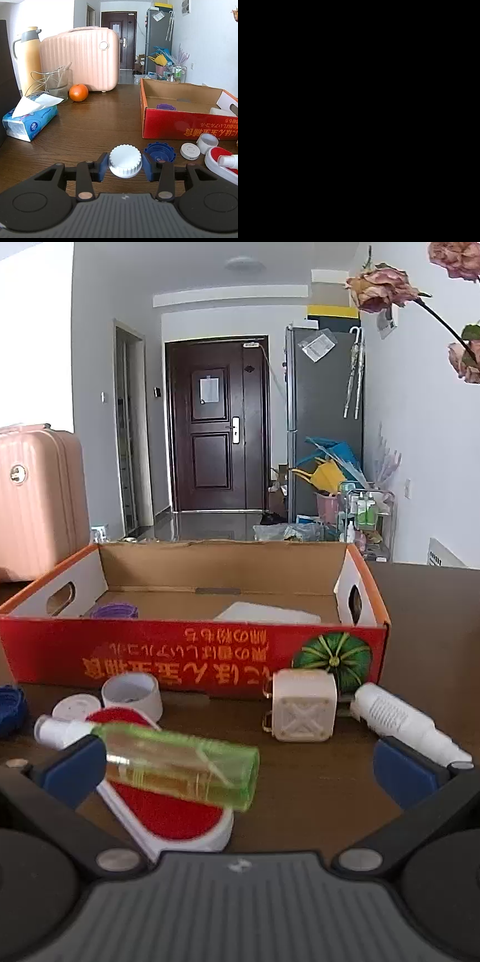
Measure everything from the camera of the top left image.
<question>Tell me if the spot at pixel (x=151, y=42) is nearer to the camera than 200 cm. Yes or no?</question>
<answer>no</answer>
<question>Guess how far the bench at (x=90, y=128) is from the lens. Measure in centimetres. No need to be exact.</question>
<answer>32 cm</answer>
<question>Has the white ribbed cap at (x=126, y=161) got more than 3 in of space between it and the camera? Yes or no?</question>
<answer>yes</answer>
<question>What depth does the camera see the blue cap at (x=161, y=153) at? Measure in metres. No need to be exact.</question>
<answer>0.23 m</answer>
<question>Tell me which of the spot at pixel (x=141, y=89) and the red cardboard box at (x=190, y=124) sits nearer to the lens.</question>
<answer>the red cardboard box at (x=190, y=124)</answer>
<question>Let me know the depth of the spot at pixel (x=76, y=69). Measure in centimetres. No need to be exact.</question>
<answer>45 cm</answer>
